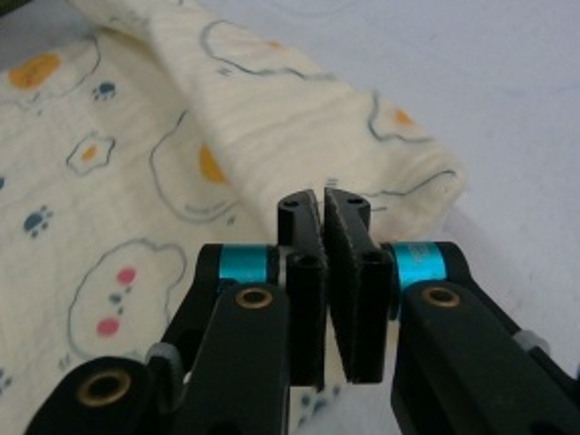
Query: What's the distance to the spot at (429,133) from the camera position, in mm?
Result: Roughly 198 millimetres.
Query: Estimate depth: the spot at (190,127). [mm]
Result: Maybe 230 millimetres.
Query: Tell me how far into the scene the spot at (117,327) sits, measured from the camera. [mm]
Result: About 170 millimetres.
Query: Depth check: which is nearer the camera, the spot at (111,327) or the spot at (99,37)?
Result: Should be the spot at (111,327).
